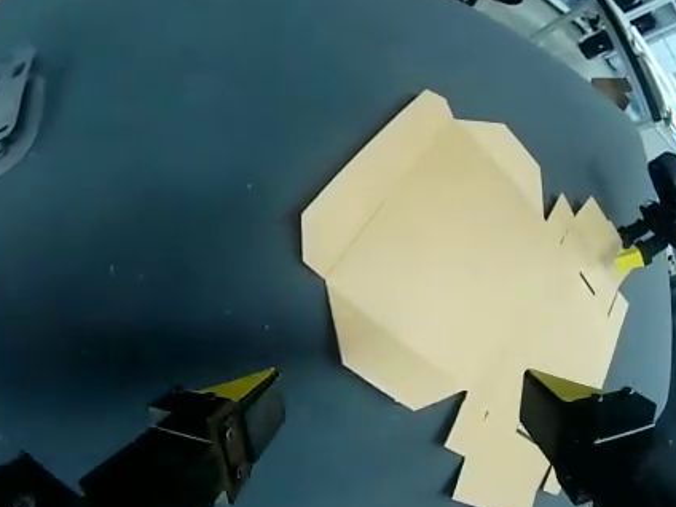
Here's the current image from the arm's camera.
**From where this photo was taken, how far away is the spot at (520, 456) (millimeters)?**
Approximately 248 millimeters.

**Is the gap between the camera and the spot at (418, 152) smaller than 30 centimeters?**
Yes.

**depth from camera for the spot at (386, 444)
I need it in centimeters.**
Approximately 20.9 centimeters.

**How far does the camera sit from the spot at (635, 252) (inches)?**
Approximately 11.8 inches.

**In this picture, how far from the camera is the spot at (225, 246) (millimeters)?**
Approximately 197 millimeters.

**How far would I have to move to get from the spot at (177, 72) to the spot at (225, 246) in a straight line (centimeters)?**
Approximately 13.4 centimeters.

